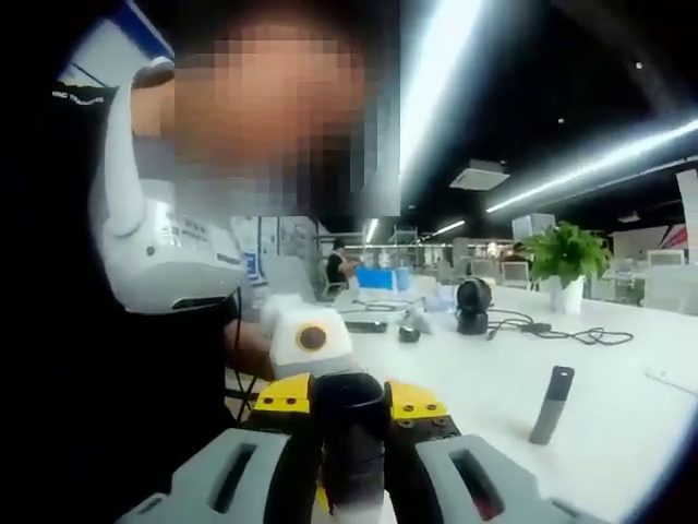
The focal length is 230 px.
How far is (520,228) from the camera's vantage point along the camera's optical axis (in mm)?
3998

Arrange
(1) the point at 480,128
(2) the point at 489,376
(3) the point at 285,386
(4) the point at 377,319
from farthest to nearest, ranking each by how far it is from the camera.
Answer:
(1) the point at 480,128, (4) the point at 377,319, (2) the point at 489,376, (3) the point at 285,386

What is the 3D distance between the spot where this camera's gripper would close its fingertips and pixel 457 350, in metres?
0.38

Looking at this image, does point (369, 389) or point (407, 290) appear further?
point (407, 290)

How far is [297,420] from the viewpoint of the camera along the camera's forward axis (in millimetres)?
64

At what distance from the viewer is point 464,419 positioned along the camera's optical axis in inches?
8.23

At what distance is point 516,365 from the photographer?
0.32m

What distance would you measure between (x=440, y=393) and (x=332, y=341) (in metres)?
0.18

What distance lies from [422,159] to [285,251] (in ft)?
9.15

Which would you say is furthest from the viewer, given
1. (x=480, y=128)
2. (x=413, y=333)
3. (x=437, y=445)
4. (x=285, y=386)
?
(x=480, y=128)

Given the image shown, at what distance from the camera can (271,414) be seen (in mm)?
65

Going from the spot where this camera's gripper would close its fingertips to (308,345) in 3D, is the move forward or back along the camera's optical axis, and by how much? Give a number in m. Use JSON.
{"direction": "forward", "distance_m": 0.096}

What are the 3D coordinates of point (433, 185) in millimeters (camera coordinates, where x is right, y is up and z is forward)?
(1547, 1773, 4463)

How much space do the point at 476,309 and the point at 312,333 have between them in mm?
470

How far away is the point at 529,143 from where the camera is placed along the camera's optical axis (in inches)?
92.64

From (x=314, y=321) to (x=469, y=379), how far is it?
0.26 m

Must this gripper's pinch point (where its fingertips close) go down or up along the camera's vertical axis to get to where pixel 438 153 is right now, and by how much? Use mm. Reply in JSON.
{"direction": "up", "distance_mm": 1944}

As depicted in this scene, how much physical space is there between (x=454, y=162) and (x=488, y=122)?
121.6 cm

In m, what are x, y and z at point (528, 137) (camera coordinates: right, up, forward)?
(2.393, 1.882, 2.219)

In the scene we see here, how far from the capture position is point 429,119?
2.45 meters

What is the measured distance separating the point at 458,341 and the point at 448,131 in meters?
3.16

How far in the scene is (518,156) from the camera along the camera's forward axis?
277.5 centimetres

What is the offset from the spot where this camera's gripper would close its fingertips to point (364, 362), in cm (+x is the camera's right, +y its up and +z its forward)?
(-0.2, -11.8, 27.9)

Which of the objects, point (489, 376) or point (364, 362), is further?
point (364, 362)

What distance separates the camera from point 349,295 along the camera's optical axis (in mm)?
1374

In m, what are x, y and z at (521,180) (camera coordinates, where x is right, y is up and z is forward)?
(3.174, 1.741, 3.473)

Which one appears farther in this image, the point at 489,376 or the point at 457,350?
the point at 457,350
